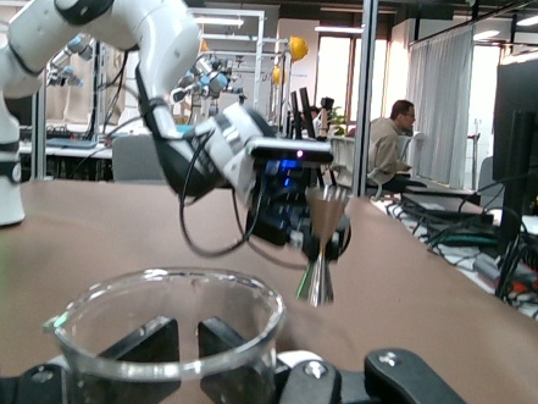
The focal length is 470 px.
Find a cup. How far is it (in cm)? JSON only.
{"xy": [168, 352], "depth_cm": 13.7}
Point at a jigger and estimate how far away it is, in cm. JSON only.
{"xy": [326, 200], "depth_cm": 54.3}
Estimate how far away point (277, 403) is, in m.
0.11
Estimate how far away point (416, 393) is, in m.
0.09
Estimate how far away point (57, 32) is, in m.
0.91
